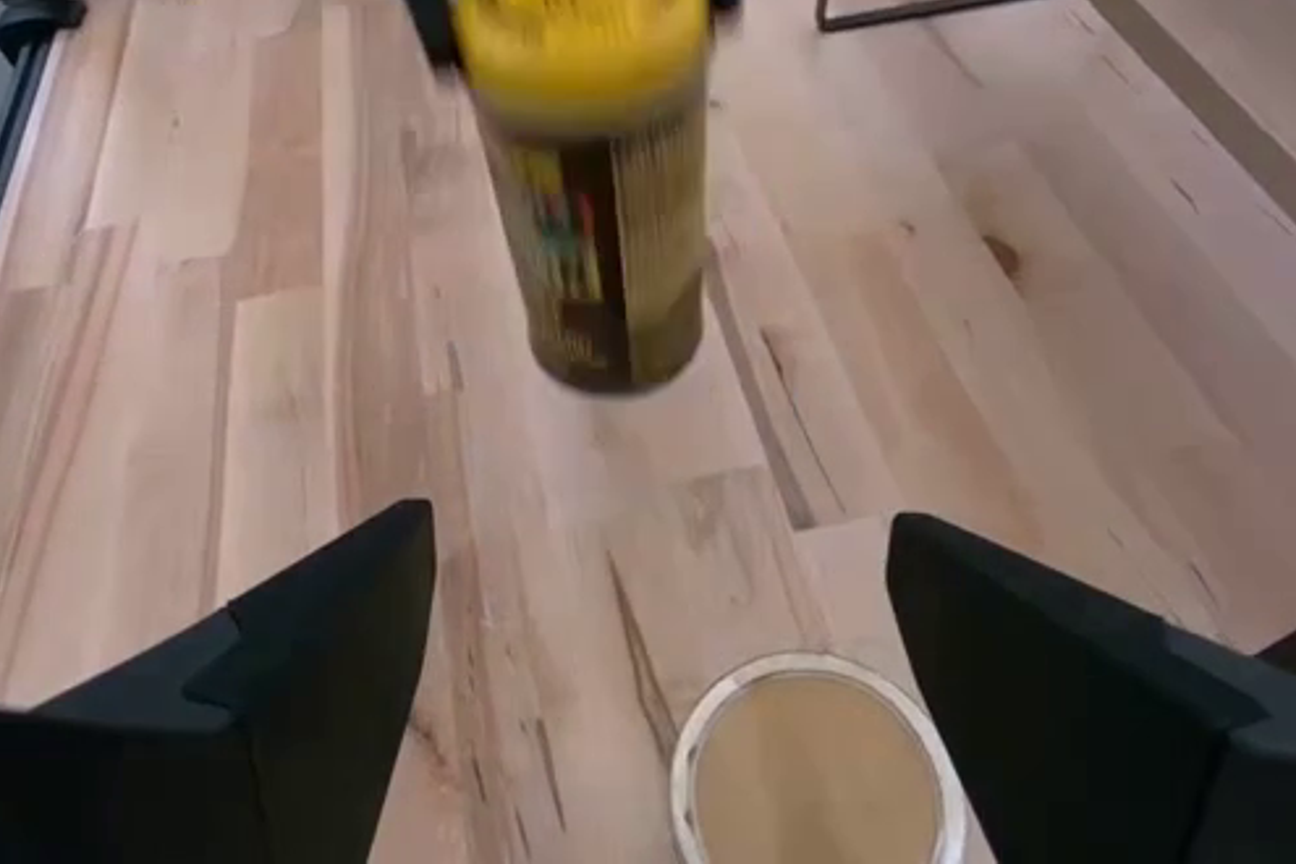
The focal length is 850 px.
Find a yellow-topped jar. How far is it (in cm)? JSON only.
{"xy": [579, 1], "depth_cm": 14.1}
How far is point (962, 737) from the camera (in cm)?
9.0
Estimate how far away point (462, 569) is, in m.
0.33
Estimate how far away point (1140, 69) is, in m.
0.45
